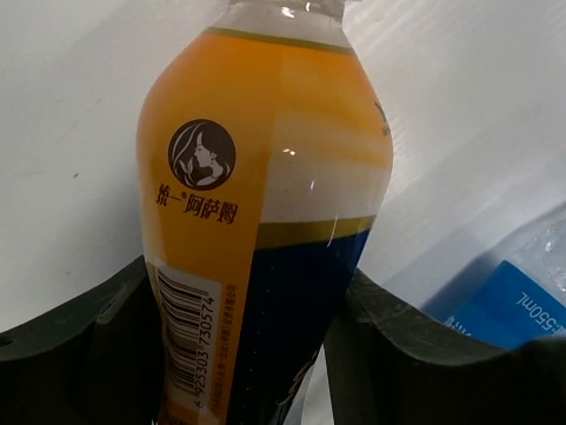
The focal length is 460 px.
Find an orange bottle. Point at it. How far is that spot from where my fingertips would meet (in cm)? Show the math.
Where the fingertips would meet: at (244, 255), depth ≈ 14.9 cm
Orange bottle: at (271, 152), depth ≈ 8.0 cm
Ahead = object depth - fingertip depth = 8.0 - 14.9 = -6.9 cm
Right of the fingertips ≈ 0.7 cm
Down from the fingertips ≈ -2.5 cm
Total distance = sqrt(ahead^2 + right^2 + down^2) = sqrt((-6.9)^2 + 0.7^2 + (-2.5)^2) = 7.4 cm
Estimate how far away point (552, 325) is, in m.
0.14
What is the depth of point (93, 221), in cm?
15.5
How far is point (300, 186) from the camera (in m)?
0.08
